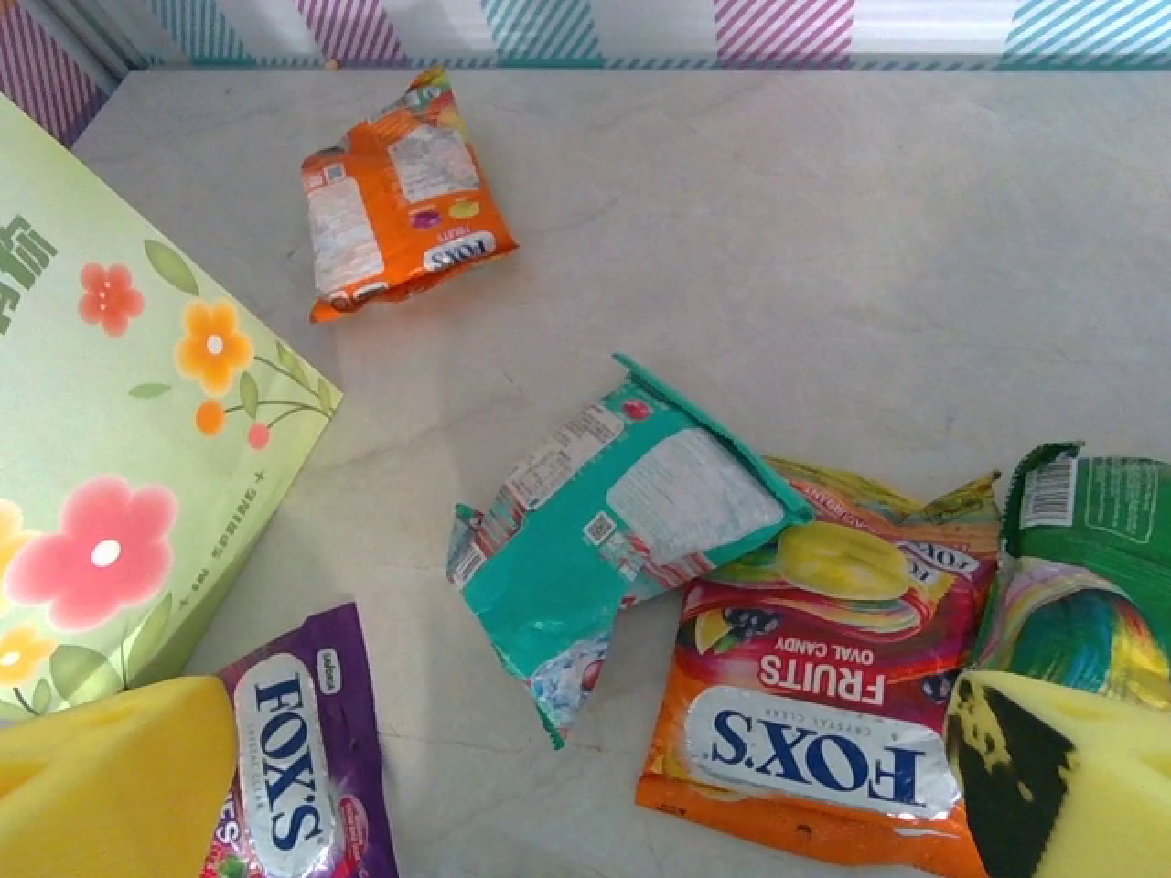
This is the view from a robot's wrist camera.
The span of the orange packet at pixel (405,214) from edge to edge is 0.109 metres.
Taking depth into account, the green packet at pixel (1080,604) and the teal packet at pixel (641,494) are 0.159 metres apart.
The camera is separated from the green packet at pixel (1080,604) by 0.243 metres.
